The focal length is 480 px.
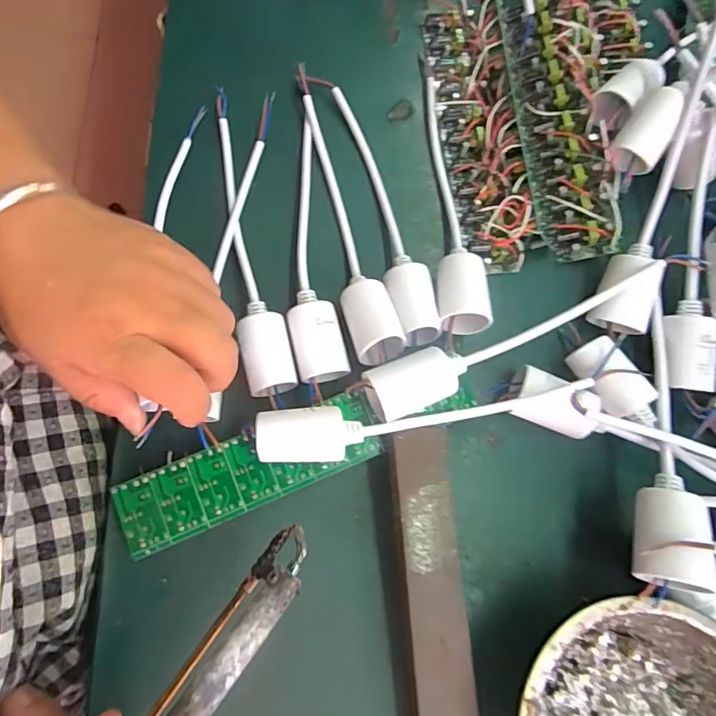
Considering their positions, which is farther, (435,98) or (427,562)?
(435,98)

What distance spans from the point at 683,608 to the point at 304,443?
19.8cm

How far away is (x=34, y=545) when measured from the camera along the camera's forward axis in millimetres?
223

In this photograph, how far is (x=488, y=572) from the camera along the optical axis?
28.4 cm

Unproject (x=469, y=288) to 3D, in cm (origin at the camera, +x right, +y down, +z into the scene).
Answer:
(6.1, -4.0, 28.4)

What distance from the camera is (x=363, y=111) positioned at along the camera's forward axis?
33.5 cm

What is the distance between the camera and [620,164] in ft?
1.052

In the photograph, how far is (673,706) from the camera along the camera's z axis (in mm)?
272

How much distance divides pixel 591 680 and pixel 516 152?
0.300m

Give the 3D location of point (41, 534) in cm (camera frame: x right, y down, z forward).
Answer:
(-16.0, 8.9, 22.5)

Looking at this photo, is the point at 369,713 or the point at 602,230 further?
the point at 602,230

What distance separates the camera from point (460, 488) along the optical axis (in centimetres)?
29.1

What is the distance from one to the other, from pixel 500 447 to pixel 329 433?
0.113 metres

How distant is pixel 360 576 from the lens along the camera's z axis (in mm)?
275

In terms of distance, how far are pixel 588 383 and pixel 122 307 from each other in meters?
0.247

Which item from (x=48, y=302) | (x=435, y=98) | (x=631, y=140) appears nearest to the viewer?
(x=48, y=302)

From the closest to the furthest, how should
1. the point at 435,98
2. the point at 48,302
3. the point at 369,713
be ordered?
the point at 48,302, the point at 369,713, the point at 435,98

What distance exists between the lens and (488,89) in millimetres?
335

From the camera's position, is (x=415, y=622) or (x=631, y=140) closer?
(x=415, y=622)

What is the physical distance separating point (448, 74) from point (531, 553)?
0.319m

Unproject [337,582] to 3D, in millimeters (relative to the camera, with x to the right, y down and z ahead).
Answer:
(-14, 127, 276)

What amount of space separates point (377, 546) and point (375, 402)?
81mm

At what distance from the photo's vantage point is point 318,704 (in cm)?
26.1
